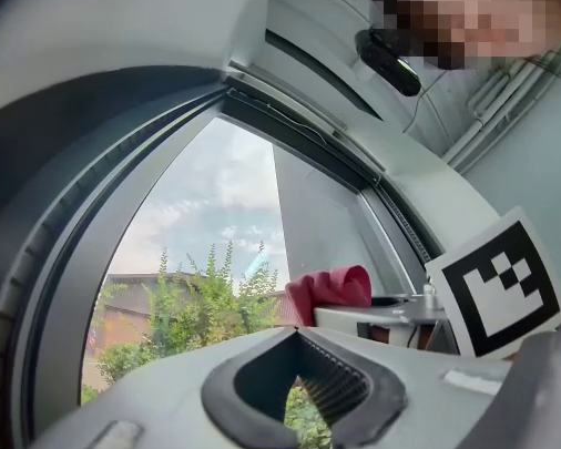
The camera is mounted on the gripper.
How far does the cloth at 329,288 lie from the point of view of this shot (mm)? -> Approx. 154 millimetres
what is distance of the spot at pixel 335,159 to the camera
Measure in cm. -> Approx. 57.8 centimetres
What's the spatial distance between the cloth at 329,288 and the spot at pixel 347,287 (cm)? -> Approx. 1.8 centimetres
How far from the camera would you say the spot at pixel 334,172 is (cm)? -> Approx. 64.0 centimetres
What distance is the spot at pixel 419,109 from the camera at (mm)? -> Approx. 1213 millimetres
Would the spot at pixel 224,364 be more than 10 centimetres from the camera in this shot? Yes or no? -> No
